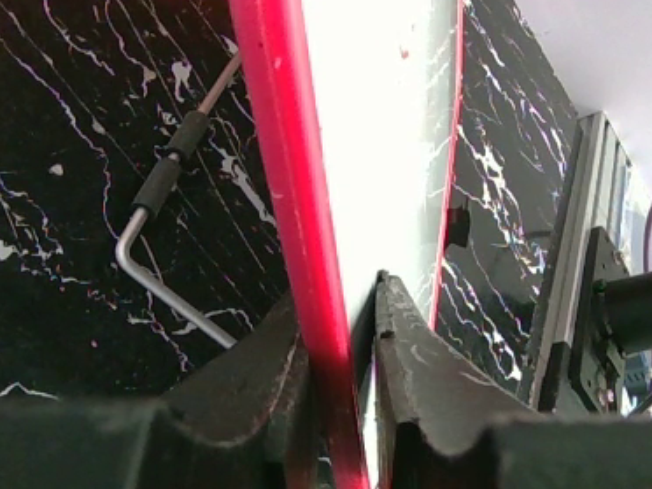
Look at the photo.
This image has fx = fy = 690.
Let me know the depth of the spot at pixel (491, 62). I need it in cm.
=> 58.3 cm
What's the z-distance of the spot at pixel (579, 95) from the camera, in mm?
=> 769 mm
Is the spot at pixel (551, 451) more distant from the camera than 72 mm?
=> no
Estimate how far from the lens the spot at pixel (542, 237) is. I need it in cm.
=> 55.6 cm
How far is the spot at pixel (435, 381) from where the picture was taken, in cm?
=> 9.1 cm
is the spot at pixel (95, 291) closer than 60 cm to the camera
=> yes
